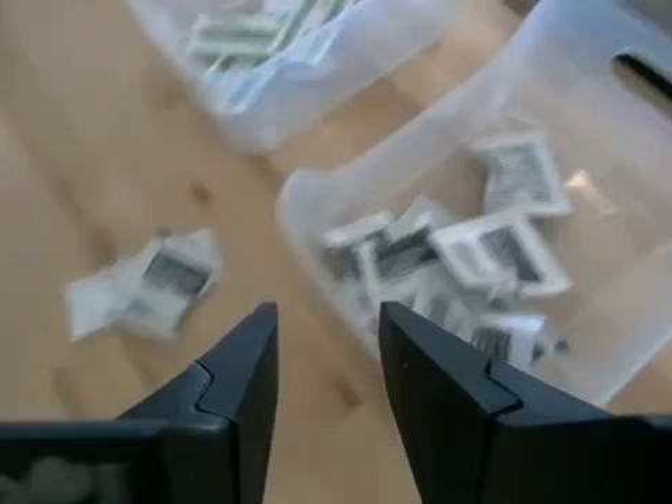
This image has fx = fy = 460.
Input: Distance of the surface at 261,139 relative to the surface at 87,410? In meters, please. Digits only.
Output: 0.184
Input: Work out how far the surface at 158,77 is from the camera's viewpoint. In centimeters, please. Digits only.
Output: 30.6
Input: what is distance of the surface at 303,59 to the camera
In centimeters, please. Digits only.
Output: 30.1
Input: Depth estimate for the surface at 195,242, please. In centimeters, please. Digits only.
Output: 26.3
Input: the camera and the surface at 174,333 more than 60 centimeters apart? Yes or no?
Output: No
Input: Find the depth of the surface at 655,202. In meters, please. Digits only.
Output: 0.280
